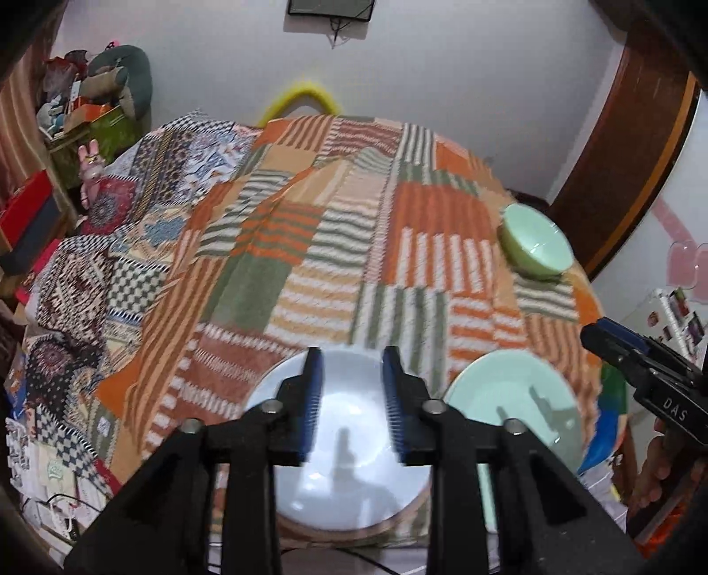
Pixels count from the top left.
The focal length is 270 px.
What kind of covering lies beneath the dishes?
The dishes rest on a patchwork-patterned cloth with stripes and squares.
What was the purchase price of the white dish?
The photo cannot show that.
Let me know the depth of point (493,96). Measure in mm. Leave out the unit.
1204
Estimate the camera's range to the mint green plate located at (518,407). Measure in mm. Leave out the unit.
225
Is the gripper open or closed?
It is open.
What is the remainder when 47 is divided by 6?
The remainder is 5, because 6 times 7 is 42.
